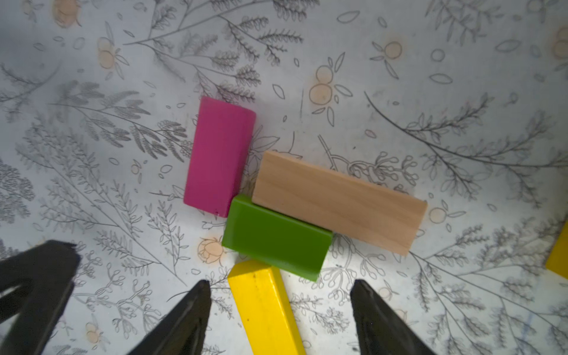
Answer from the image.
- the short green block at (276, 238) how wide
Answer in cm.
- 3 centimeters
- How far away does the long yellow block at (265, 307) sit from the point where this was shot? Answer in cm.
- 12 centimeters
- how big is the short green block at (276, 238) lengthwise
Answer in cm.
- 6 centimeters
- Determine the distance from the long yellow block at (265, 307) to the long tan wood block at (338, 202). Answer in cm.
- 8 centimeters
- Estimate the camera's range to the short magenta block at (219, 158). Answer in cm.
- 11 centimeters
